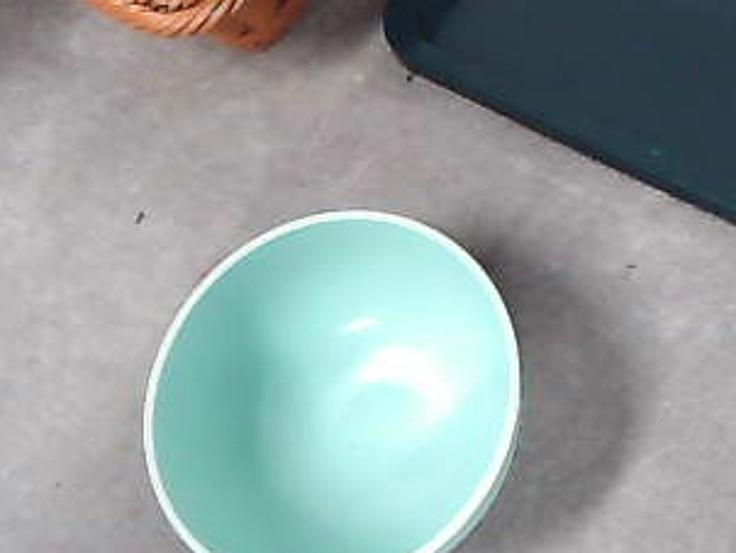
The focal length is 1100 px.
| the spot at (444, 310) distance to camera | 353mm. |
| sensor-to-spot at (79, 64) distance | 489mm. |
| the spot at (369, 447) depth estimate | 368mm. |
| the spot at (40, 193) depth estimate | 467mm. |
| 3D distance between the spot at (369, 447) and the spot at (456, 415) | 32mm. |
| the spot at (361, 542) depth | 345mm. |
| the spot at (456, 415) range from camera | 359mm. |
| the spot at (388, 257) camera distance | 351mm. |
